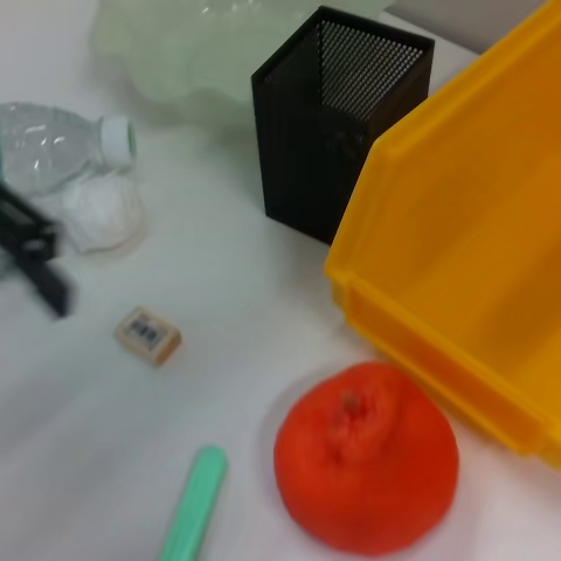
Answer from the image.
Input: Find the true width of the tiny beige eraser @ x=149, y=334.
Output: 3.7 cm
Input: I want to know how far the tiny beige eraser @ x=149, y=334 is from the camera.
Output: 40.4 cm
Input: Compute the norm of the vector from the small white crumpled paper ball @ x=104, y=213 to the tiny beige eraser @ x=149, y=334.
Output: 8.2 cm
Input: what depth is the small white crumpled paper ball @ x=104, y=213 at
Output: 43.0 cm
